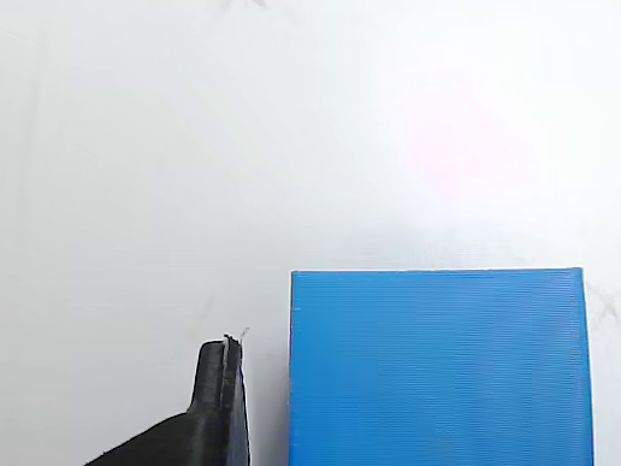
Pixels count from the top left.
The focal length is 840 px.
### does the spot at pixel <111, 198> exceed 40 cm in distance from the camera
Nope.

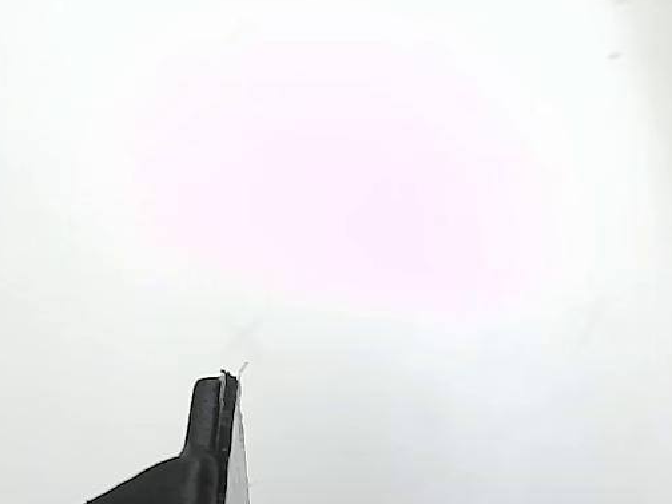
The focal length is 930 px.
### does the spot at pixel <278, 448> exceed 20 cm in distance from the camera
Yep.

